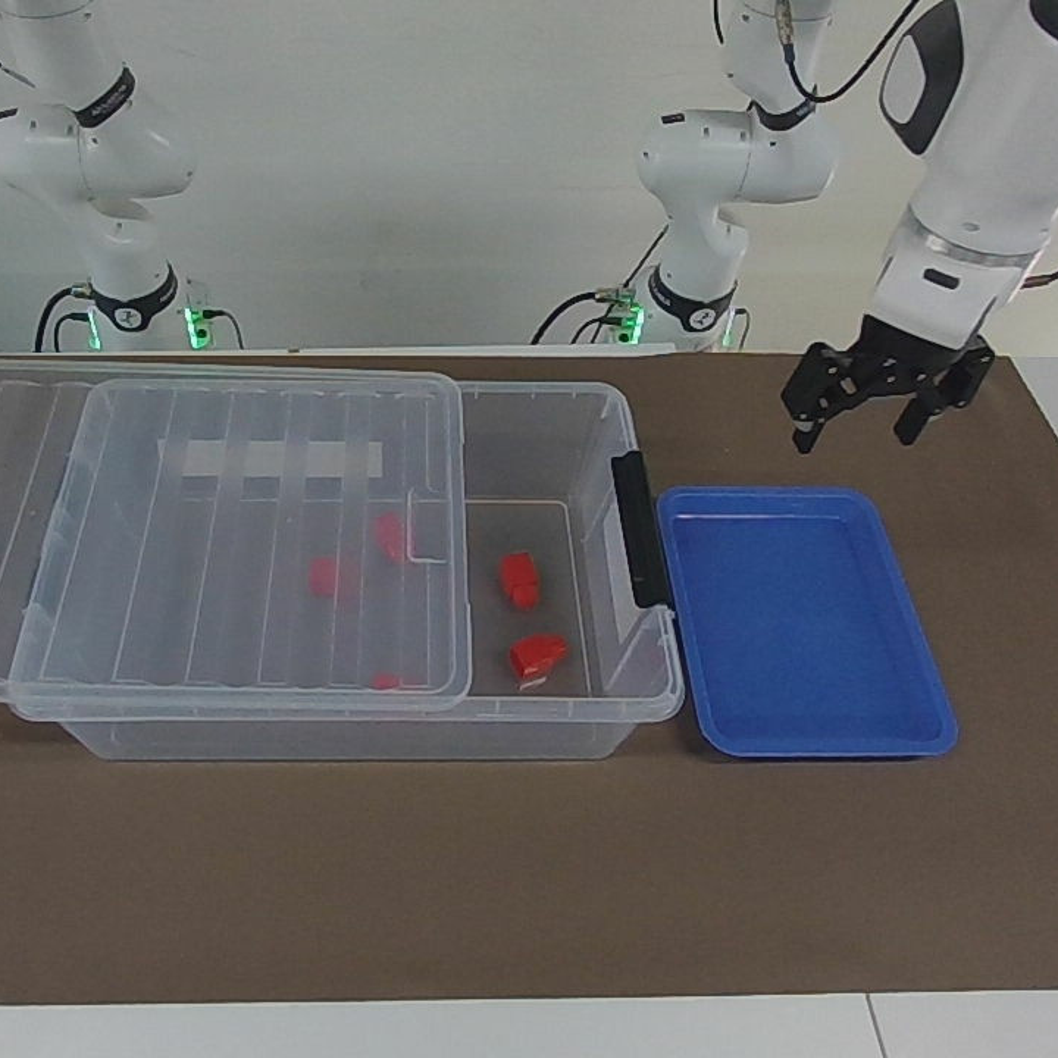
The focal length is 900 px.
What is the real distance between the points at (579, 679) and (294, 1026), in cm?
43.0
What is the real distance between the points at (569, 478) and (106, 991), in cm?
73.6
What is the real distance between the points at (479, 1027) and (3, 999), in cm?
41.1
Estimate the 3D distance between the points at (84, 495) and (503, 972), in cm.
59.0
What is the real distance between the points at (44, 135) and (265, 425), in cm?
48.6
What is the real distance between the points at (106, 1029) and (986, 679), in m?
0.941
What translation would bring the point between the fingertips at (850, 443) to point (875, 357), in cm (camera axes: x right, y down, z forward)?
-2.6, -5.5, -9.2
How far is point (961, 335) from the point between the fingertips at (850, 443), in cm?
20.5
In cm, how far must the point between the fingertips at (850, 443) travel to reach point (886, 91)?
27.2
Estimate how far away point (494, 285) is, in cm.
194.7
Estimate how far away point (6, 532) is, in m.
0.846
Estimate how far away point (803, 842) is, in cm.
87.1
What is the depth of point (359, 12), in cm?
147.6
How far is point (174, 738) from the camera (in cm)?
91.8
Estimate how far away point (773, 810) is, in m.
0.887
